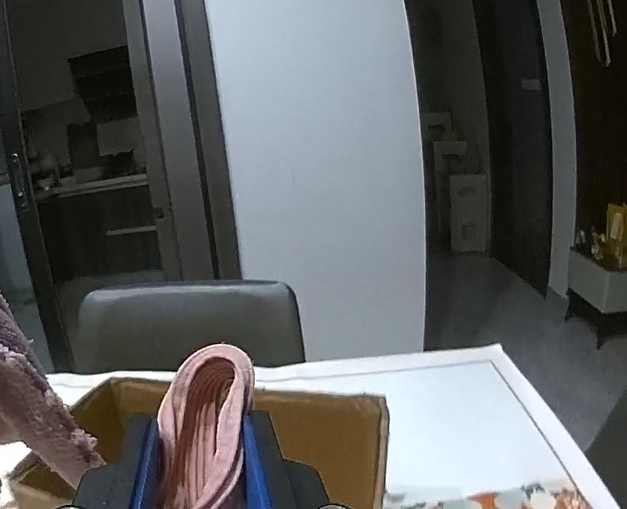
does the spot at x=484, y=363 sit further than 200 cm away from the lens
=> No
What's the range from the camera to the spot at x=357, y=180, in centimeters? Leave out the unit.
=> 145.4
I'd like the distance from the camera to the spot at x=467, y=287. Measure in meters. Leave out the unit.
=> 2.993
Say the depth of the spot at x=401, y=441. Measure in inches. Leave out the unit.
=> 20.0
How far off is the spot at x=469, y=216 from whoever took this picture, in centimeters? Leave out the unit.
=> 353.1
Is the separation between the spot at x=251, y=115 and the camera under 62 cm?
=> No
